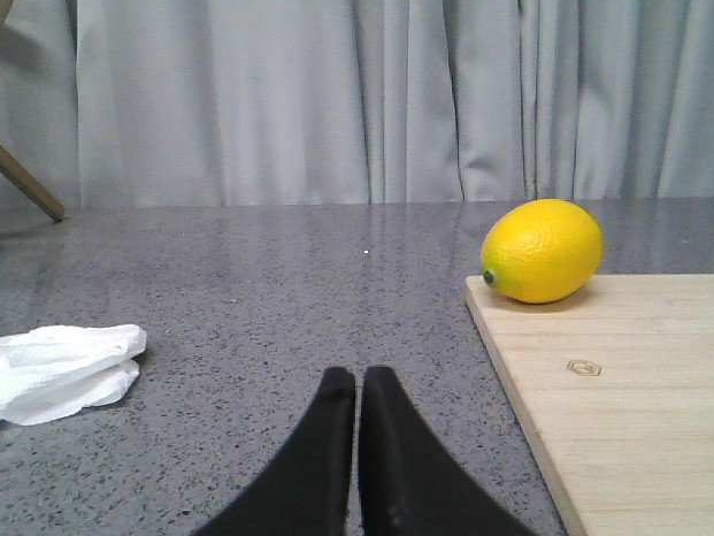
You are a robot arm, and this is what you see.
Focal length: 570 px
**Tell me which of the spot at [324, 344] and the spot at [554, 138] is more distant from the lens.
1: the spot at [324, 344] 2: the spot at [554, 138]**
2

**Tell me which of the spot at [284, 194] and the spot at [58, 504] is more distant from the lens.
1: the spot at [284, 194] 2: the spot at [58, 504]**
1

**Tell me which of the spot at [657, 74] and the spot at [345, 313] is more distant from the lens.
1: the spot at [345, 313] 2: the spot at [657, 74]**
2

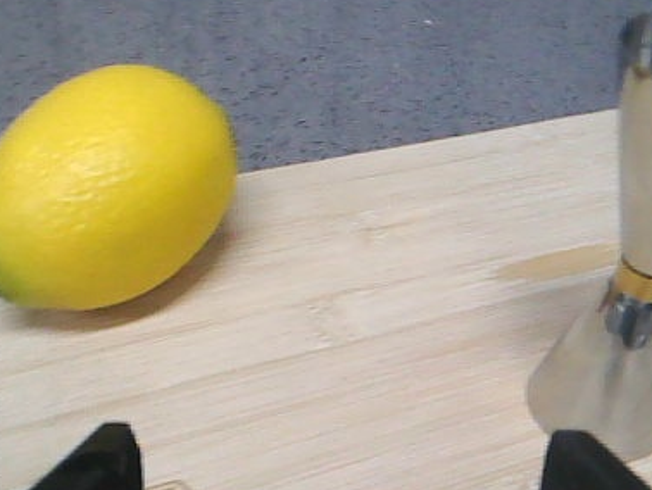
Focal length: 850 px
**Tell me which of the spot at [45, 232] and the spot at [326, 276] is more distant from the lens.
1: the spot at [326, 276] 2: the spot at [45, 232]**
1

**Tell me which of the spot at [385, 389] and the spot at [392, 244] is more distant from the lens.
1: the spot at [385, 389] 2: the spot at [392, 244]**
2

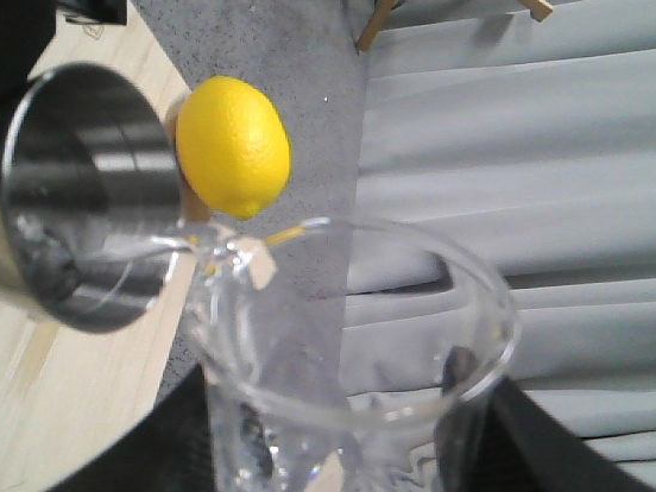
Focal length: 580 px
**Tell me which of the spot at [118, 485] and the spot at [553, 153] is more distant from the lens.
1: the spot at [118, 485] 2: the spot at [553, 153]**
2

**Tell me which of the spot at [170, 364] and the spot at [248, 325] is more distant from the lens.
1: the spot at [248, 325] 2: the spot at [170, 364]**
2

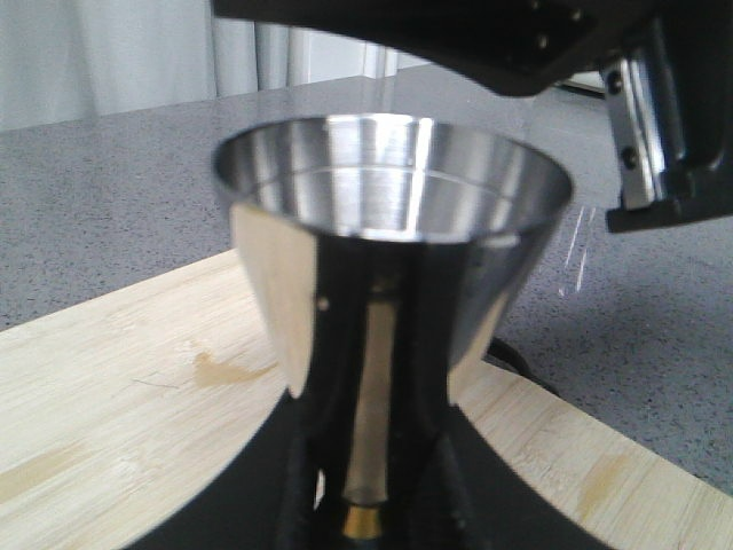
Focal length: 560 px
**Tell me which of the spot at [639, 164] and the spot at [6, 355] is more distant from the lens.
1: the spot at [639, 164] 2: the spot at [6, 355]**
2

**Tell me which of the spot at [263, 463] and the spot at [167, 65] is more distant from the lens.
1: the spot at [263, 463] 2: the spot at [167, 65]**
2

